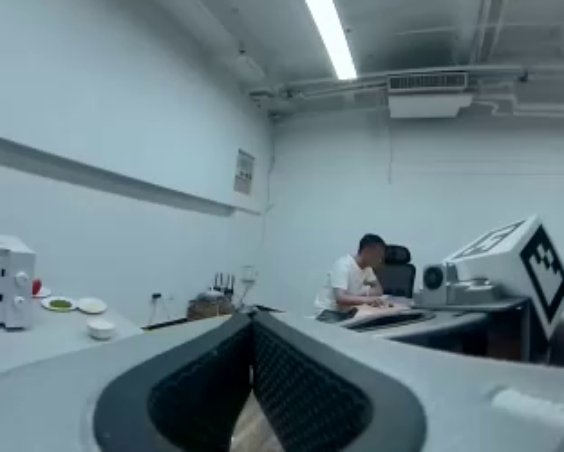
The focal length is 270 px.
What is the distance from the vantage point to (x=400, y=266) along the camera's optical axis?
2.874 meters

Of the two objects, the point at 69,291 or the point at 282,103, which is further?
the point at 282,103

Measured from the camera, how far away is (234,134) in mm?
3239

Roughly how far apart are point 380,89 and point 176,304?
3.498m

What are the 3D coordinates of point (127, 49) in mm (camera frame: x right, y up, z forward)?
(-1248, 1406, 1715)

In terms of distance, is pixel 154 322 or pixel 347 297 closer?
pixel 347 297

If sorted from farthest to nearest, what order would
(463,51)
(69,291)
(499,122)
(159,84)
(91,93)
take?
(499,122), (463,51), (159,84), (91,93), (69,291)

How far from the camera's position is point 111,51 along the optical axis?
5.237 feet

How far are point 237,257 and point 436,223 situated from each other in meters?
2.608

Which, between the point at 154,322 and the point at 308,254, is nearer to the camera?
the point at 154,322

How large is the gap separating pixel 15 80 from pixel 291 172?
3.439 meters

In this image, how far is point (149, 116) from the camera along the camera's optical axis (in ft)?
6.737

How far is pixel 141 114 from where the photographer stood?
6.508 ft

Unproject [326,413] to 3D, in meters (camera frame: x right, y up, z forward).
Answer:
(0.013, -0.053, 0.072)

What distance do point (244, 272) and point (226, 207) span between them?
1.009 metres

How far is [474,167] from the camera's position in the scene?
120.35 inches

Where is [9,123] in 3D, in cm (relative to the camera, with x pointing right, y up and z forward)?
(-160.7, 54.6, 109.1)

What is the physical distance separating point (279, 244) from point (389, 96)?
245.8 cm

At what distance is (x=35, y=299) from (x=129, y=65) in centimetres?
186.9

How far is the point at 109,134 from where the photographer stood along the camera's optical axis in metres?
1.748

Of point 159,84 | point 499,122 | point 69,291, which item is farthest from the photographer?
point 499,122

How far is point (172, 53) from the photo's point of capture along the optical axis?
215.2cm

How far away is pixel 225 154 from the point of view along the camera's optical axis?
311.8cm
